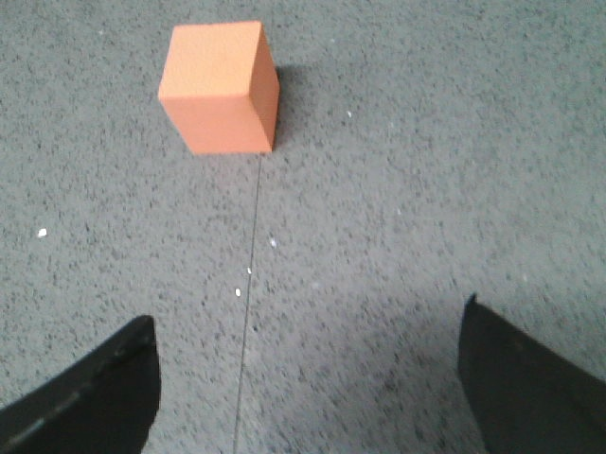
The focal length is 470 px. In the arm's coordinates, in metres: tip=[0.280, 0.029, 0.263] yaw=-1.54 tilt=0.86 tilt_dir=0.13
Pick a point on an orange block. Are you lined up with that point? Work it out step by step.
Orange block: pixel (220, 87)
Spot straight below the gripper: (347, 411)
Error right in the image ≈ -0.063 m
Error up in the image ≈ 0.178 m
Image right, in the arm's axes = (cos(yaw), sin(yaw)) = (cos(-1.54), sin(-1.54)) = (0.031, -1.000)
Image up, in the arm's axes = (-sin(yaw), cos(yaw)) = (1.000, 0.031)
Move = error right × image right + error up × image up = -0.063 × (0.031, -1.000) + 0.178 × (1.000, 0.031) = (0.176, 0.069) m
Target = tip + move = (0.280, 0.029) + (0.176, 0.069) = (0.456, 0.098) m
Distance to move = √(0.176² + 0.069²) = 0.189 m
Lined up (within 0.02 m)? 0.189 ≥ 0.02, so no
